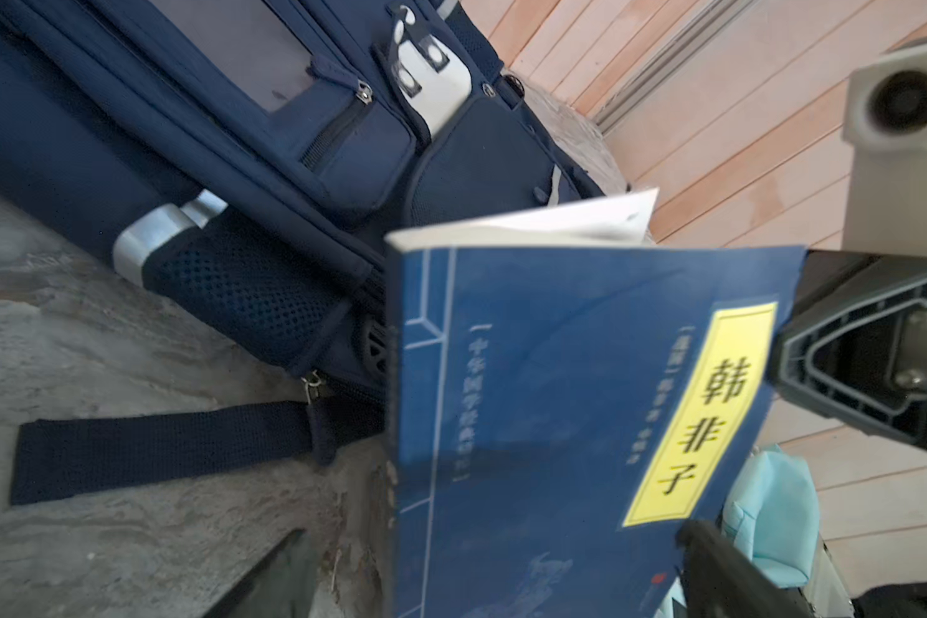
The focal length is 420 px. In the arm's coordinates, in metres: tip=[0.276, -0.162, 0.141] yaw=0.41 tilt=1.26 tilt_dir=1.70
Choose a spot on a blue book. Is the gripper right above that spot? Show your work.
Blue book: pixel (582, 395)
Spot straight below the gripper: (403, 574)
Gap right in the picture: about 0.017 m
Gap up in the picture: about 0.034 m
Picture right, in the arm's axes = (cos(yaw), sin(yaw)) = (cos(0.41), sin(0.41)) = (0.917, 0.399)
Picture up, in the arm's axes = (-sin(yaw), cos(yaw)) = (-0.399, 0.917)
Move = gap right * picture right + gap up * picture up = 0.017 * (0.917, 0.399) + 0.034 * (-0.399, 0.917) = (0.002, 0.038) m
New position = tip + move = (0.276, -0.162) + (0.002, 0.038) = (0.278, -0.124) m
Length of the move = sqrt(0.002^2 + 0.038^2) = 0.038 m
Lined up (within 0.02 m)? 0.038 >= 0.02, so no
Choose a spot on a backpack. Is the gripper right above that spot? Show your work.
Backpack: pixel (233, 96)
Spot straight below the gripper: (403, 574)
Gap right in the picture: about -0.099 m
Gap up in the picture: about 0.168 m
Picture right, in the arm's axes = (cos(yaw), sin(yaw)) = (cos(0.41), sin(0.41)) = (0.917, 0.399)
Picture up, in the arm's axes = (-sin(yaw), cos(yaw)) = (-0.399, 0.917)
Move = gap right * picture right + gap up * picture up = -0.099 * (0.917, 0.399) + 0.168 * (-0.399, 0.917) = (-0.158, 0.115) m
New position = tip + move = (0.276, -0.162) + (-0.158, 0.115) = (0.118, -0.047) m
Length of the move = sqrt((-0.158)^2 + 0.115^2) = 0.195 m
Lined up (within 0.02 m)? 0.195 >= 0.02, so no
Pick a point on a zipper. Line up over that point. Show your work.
Zipper: pixel (350, 117)
Spot straight below the gripper: (403, 574)
Gap right in the picture: about -0.052 m
Gap up in the picture: about 0.214 m
Picture right, in the arm's axes = (cos(yaw), sin(yaw)) = (cos(0.41), sin(0.41)) = (0.917, 0.399)
Picture up, in the arm's axes = (-sin(yaw), cos(yaw)) = (-0.399, 0.917)
Move = gap right * picture right + gap up * picture up = -0.052 * (0.917, 0.399) + 0.214 * (-0.399, 0.917) = (-0.133, 0.175) m
New position = tip + move = (0.276, -0.162) + (-0.133, 0.175) = (0.143, 0.013) m
Length of the move = sqrt((-0.133)^2 + 0.175^2) = 0.220 m
Lined up already (within 0.02 m)? 0.220 >= 0.02, so no
